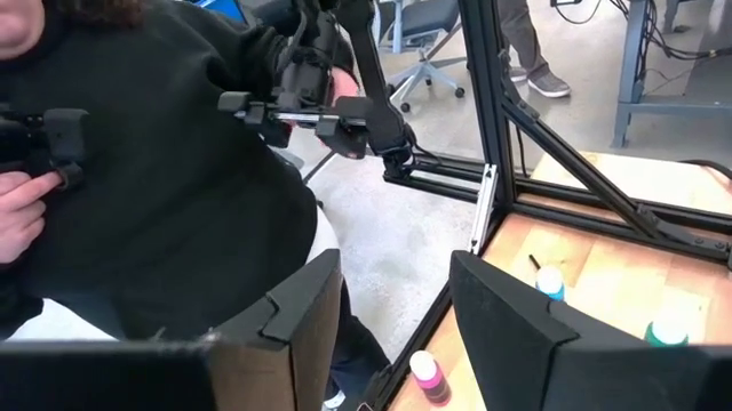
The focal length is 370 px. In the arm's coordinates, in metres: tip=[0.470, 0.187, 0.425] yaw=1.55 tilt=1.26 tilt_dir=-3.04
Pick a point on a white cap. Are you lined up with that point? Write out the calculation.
White cap: at (423, 364)
Spot straight below the gripper: below the picture
Gap right in the picture: about -0.059 m
Gap up in the picture: about 0.136 m
Picture right, in the arm's axes = (cos(yaw), sin(yaw)) = (cos(1.55), sin(1.55)) = (0.021, 1.000)
Picture up, in the arm's axes = (-sin(yaw), cos(yaw)) = (-1.000, 0.021)
Move = gap right * picture right + gap up * picture up = -0.059 * (0.021, 1.000) + 0.136 * (-1.000, 0.021) = (-0.137, -0.056) m
New position = tip + move = (0.470, 0.187) + (-0.137, -0.056) = (0.333, 0.131) m
Distance to move = sqrt((-0.137)^2 + (-0.056)^2) = 0.148 m
Lined up (within 0.02 m)? 0.148 >= 0.02, so no
